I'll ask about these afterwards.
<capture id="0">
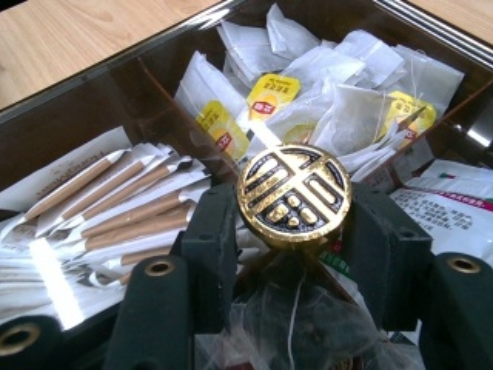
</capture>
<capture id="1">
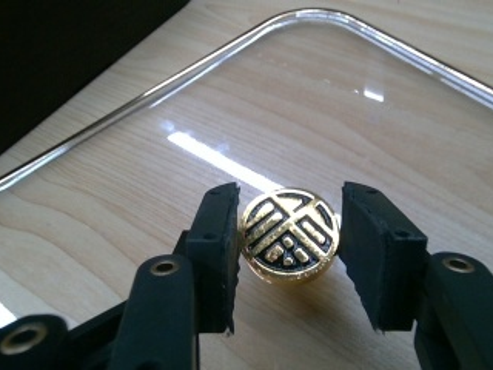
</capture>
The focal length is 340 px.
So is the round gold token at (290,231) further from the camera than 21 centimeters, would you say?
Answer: No
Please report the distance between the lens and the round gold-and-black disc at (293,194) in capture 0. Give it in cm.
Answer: Close to 9.1 centimeters.
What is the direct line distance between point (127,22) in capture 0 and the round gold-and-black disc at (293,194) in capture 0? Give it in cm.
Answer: I'd say 27.5 centimeters.
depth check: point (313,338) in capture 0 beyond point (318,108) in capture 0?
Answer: No
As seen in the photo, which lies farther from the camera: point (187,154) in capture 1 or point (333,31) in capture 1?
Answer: Looks like point (333,31) in capture 1.
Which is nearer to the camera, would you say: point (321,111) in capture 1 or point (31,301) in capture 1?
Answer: The nearer one is point (31,301) in capture 1.
